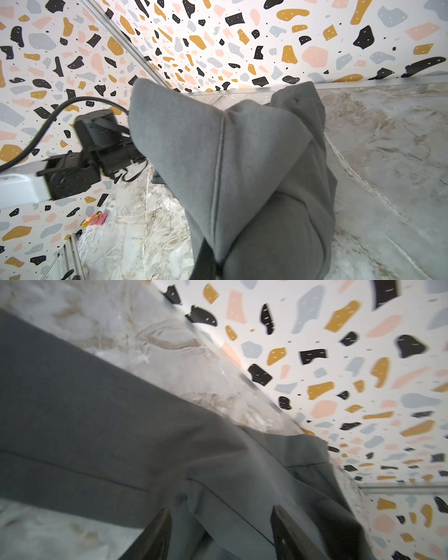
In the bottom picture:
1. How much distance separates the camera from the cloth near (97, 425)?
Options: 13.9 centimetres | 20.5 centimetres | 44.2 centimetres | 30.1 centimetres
13.9 centimetres
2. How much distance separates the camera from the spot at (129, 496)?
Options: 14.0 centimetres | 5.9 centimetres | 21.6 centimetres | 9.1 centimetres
14.0 centimetres
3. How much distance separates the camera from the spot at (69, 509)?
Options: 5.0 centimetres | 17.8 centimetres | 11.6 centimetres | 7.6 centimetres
11.6 centimetres
